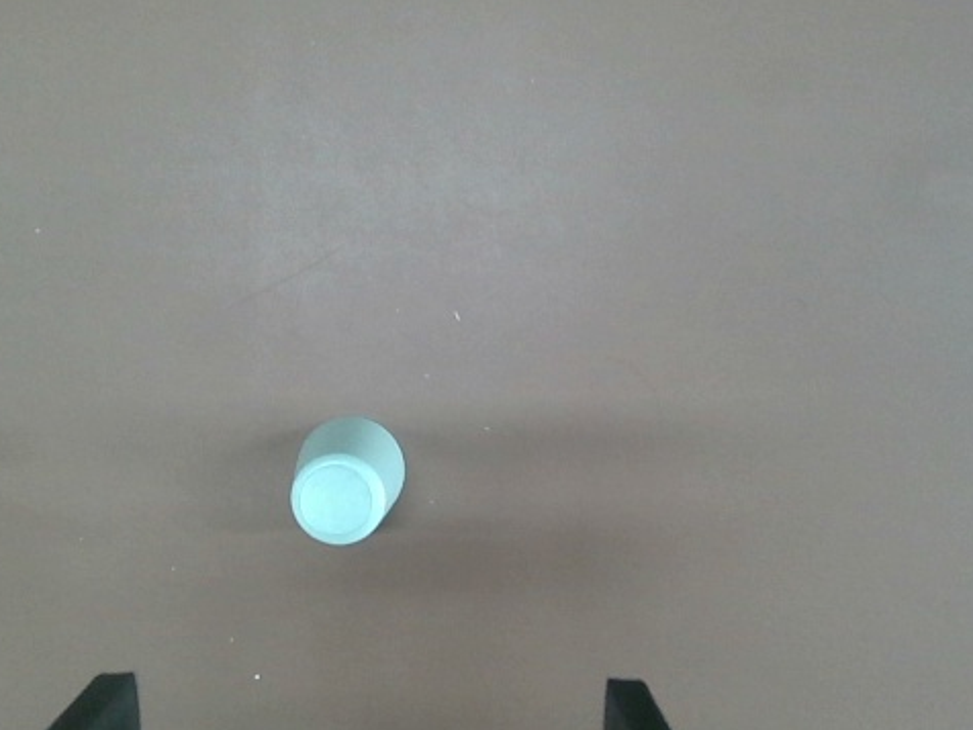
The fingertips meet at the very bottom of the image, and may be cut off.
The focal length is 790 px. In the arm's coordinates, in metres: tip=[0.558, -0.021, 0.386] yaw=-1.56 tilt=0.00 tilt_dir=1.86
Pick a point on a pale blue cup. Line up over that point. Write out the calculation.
Pale blue cup: pixel (348, 483)
Spot straight below the gripper: (413, 430)
Gap right in the picture ≈ -0.037 m
Gap up in the picture ≈ -0.019 m
Picture right, in the arm's axes = (cos(yaw), sin(yaw)) = (cos(-1.56), sin(-1.56)) = (0.011, -1.000)
Picture up, in the arm's axes = (-sin(yaw), cos(yaw)) = (1.000, 0.011)
Move = gap right × picture right + gap up × picture up = -0.037 × (0.011, -1.000) + (-0.019) × (1.000, 0.011) = (-0.019, 0.037) m
Goal = tip + move = (0.558, -0.021) + (-0.019, 0.037) = (0.539, 0.016) m
Distance to move = √((-0.019)² + 0.037²) = 0.042 m
Lined up to begin with (within 0.02 m)? 0.042 ≥ 0.02, so no
